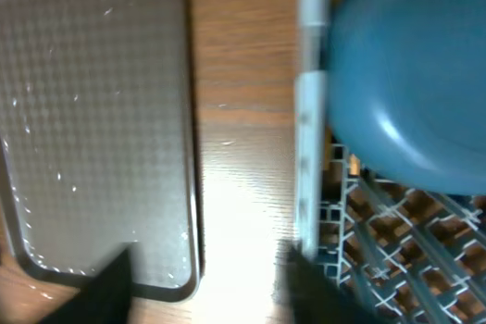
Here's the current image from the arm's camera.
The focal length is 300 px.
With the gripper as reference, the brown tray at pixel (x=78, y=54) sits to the left.
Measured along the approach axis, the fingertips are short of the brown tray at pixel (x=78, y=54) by 301 millimetres.
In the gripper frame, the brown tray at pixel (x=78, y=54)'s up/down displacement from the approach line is 34 millimetres up.
